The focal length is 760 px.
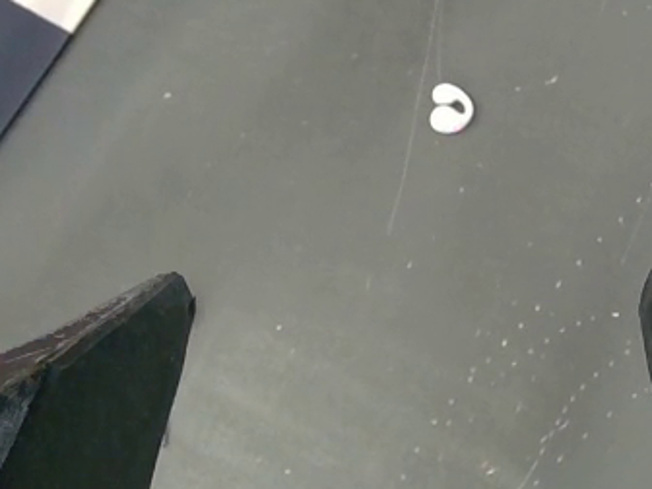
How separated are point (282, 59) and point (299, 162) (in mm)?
69

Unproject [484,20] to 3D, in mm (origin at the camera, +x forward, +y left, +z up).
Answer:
(417, -89, 127)

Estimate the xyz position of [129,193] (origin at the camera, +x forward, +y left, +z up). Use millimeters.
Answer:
(477, 117, 32)

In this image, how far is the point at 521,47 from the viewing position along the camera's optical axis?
1.329ft

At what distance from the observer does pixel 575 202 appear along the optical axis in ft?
1.226

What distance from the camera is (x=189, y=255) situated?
1.479ft

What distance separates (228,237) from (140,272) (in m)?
0.057

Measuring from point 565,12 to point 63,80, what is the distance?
12.86 inches

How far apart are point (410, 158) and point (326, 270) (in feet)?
0.249

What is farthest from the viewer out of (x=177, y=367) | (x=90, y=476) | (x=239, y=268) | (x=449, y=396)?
(x=239, y=268)

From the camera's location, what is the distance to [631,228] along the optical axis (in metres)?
0.360

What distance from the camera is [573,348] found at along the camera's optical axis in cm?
35.8

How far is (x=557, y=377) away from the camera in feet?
1.174

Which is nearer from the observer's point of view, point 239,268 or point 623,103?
point 623,103

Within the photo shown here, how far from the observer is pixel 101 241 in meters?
0.475

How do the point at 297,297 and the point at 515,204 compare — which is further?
the point at 297,297

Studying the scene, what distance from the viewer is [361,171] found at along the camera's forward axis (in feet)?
1.387

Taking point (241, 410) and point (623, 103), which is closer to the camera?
point (623, 103)

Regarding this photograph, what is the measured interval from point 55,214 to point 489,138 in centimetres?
27.2

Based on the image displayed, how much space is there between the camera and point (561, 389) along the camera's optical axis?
0.356 meters

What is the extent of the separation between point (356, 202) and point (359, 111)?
0.054 m

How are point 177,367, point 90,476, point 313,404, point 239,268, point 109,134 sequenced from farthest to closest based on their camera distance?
point 109,134 > point 239,268 > point 313,404 > point 177,367 > point 90,476

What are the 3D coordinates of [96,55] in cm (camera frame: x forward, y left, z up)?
(51.5, 15.0, 12.5)
